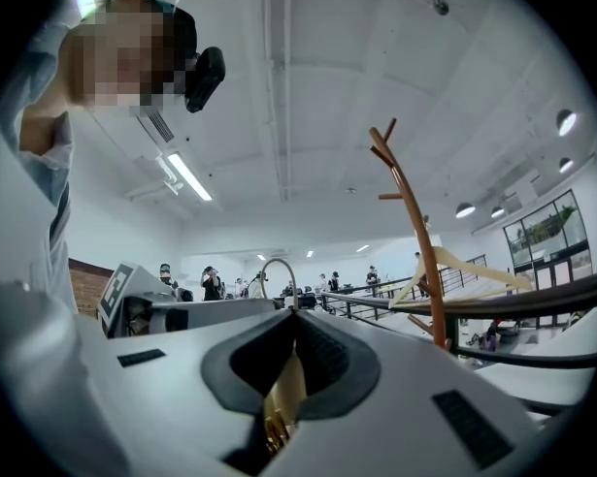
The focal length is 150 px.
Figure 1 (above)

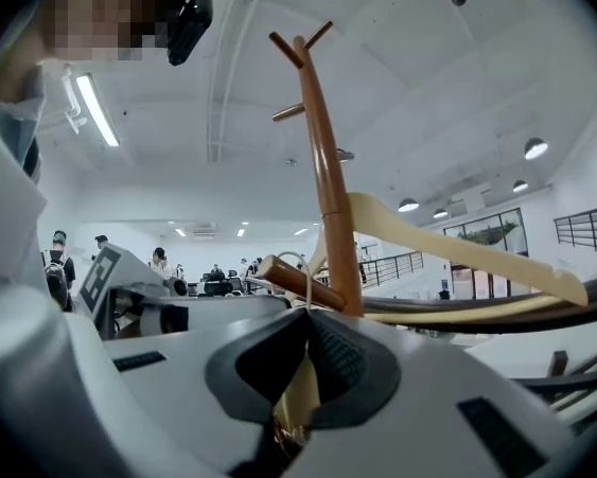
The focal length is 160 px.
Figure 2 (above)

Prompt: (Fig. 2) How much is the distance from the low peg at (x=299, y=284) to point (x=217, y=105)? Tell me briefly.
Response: The distance is about 2.76 metres.

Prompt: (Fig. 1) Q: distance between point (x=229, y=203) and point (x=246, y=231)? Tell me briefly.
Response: It comes to 0.92 metres.

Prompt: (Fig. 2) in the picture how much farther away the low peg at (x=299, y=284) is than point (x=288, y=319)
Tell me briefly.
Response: By about 0.03 metres.

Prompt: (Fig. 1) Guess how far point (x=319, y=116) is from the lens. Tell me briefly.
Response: Roughly 1.88 metres from the viewpoint.

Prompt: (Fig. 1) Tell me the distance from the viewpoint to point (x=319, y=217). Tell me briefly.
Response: Somewhere near 3.53 metres.

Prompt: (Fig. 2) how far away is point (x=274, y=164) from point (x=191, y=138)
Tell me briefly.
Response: I'd say 1.75 metres.

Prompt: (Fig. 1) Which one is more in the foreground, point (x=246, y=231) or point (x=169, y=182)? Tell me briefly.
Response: Point (x=169, y=182) is in front.

